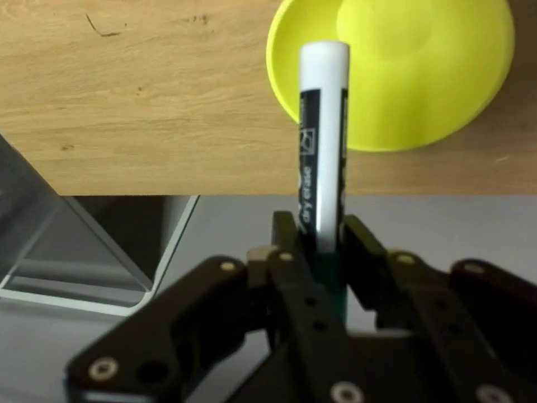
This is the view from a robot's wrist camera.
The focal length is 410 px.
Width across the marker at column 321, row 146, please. 1.6 cm
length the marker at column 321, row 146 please 8.4 cm
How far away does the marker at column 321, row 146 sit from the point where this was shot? 14.5 cm
